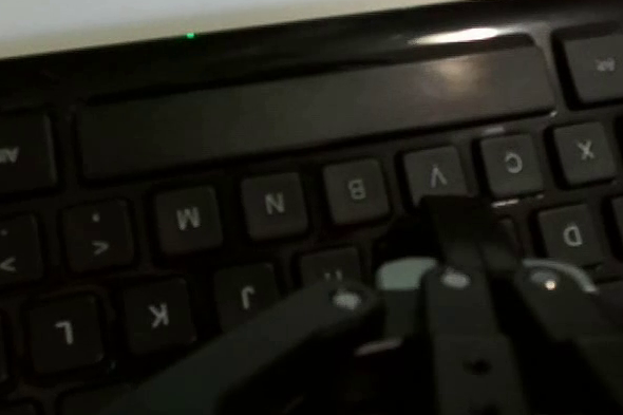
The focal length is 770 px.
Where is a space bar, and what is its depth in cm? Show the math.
Position in the image: (146, 135)
Endpoints: (81, 144), (549, 79)
Size in the image = sqrt((549 - 81)^2 + (144 - 79)^2) = 472 px
True size ≈ 11.1 cm
Distance from the camera = focal length * true size / size in the image = 770 * 11.1 / 472 = 18.1 cm
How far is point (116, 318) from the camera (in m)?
0.166
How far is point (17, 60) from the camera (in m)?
0.177
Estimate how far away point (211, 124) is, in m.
0.176
